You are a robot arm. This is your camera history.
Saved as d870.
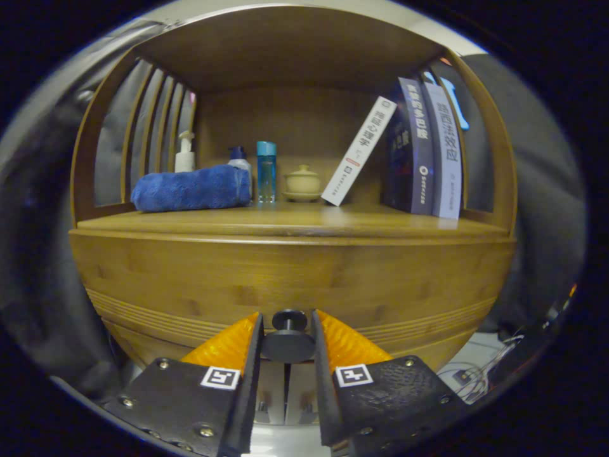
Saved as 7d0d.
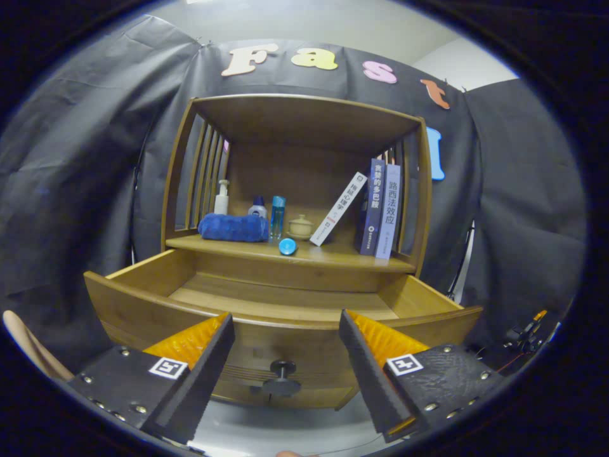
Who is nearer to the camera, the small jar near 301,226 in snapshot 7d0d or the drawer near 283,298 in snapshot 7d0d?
The drawer

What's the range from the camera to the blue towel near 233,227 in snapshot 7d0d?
456 mm

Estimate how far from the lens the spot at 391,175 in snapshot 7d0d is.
452 mm

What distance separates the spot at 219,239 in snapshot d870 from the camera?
139 mm

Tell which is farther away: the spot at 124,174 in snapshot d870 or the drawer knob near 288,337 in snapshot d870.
The spot at 124,174 in snapshot d870

